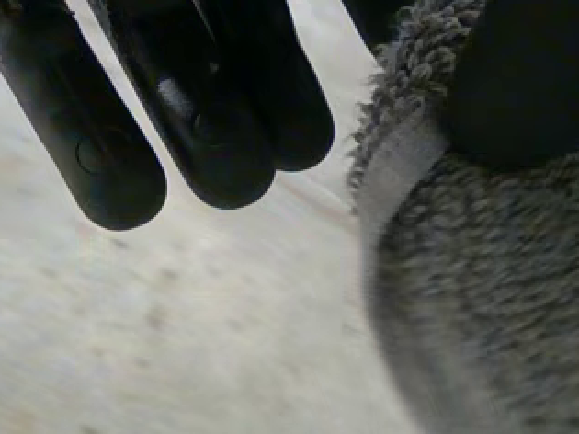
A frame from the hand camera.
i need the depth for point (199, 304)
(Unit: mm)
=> 614
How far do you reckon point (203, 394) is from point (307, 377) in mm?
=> 85
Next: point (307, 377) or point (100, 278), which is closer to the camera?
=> point (307, 377)
